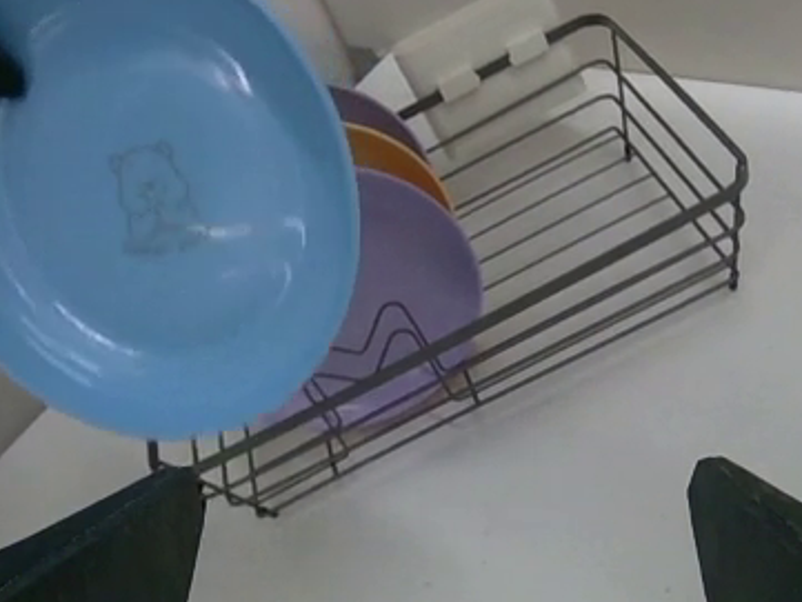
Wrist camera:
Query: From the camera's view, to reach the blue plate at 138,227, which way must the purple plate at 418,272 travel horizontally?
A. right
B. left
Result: B. left
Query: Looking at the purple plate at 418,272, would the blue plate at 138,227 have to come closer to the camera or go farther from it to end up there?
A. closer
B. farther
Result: B. farther
